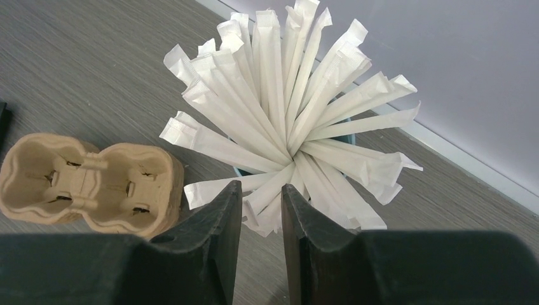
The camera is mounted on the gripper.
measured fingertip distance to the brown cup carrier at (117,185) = 0.26 m
